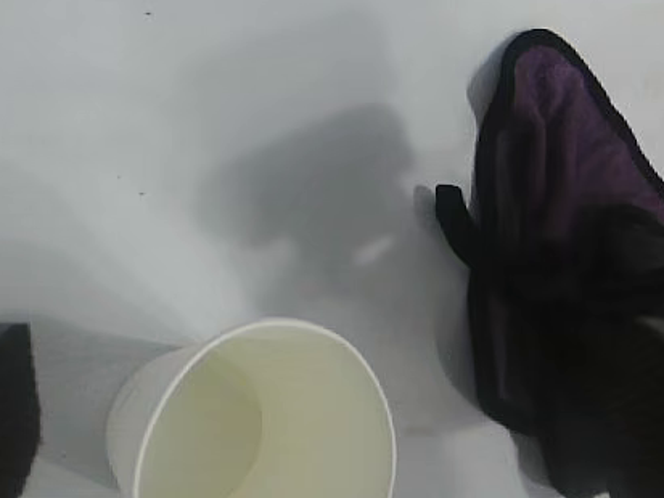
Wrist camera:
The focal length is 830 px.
How far from the camera would you say the point at x=15, y=439 is?
A: 0.118 m B: 0.056 m C: 0.027 m
=> A: 0.118 m
Which is closer to where the photo was taken from, the point at x=124, y=52 or the point at x=438, y=283?
A: the point at x=438, y=283 B: the point at x=124, y=52
=> B: the point at x=124, y=52
which one closer to camera, the point at x=285, y=232 or the point at x=28, y=375?
A: the point at x=28, y=375 B: the point at x=285, y=232
=> A: the point at x=28, y=375
I'm wondering how far the point at x=332, y=182 is from the point at x=438, y=283.
A: 0.023 m B: 0.037 m C: 0.014 m D: 0.060 m
=> D: 0.060 m
